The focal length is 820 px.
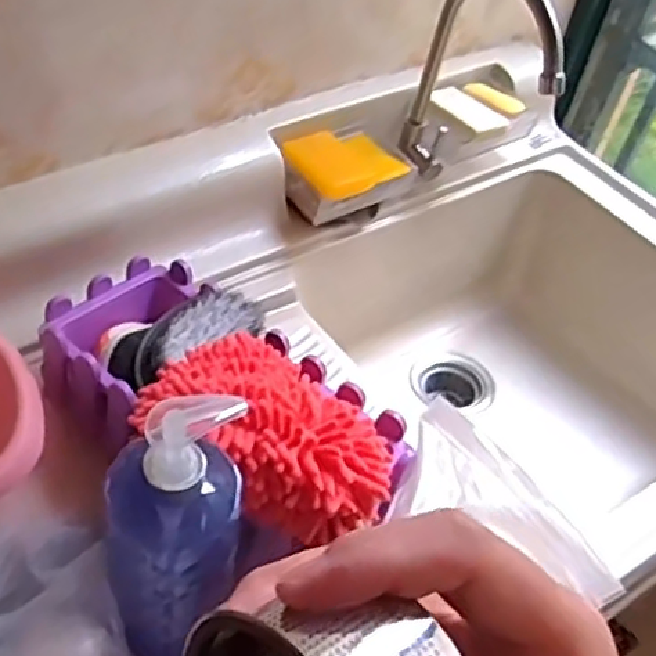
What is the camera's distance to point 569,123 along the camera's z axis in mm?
1365

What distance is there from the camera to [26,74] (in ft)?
2.451

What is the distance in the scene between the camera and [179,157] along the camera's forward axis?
2.928 ft

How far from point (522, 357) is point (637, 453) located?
18.7 cm

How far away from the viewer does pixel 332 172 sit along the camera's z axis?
2.980ft

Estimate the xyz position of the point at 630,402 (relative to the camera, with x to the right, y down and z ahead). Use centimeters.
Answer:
(39.1, 9.4, 110.6)

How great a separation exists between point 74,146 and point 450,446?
48.4cm

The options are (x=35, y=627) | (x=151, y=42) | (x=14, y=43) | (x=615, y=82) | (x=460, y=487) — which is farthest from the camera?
(x=615, y=82)

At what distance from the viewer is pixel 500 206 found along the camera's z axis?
1141mm

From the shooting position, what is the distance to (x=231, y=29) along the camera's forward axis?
0.859 meters

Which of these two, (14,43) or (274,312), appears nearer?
(14,43)

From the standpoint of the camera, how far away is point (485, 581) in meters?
0.207

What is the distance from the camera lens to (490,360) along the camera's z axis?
1163mm

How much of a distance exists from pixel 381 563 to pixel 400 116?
33.62 inches

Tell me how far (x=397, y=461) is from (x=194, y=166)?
1.410 feet

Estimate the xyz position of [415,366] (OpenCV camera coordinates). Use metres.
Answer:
(0.120, 0.052, 1.155)

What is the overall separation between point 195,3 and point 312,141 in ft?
0.681

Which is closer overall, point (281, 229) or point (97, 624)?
point (97, 624)

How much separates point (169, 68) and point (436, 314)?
521 mm

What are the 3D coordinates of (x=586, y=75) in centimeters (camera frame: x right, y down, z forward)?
(41.1, -40.5, 132.7)

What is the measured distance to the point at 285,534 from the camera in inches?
22.91

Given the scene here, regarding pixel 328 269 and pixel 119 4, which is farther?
pixel 328 269

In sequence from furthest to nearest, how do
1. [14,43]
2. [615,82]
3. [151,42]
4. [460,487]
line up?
[615,82]
[151,42]
[14,43]
[460,487]
